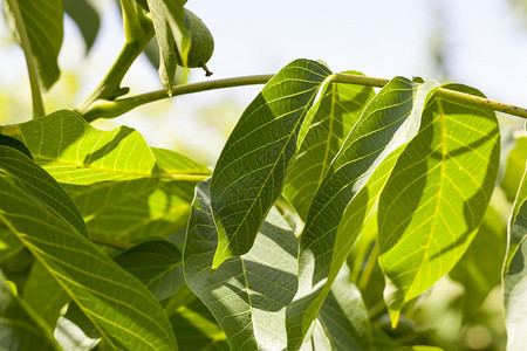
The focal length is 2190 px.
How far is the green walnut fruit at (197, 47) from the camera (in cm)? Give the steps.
Endpoints: (183, 8), (209, 76)
True size ≈ 3.1 cm
Size in the image = √((209 − 183)² + (76 − 8)²) = 73 px
Depth = focal length × true size ÷ size in the image = 2190 × 3.1 ÷ 73 = 93.0 cm
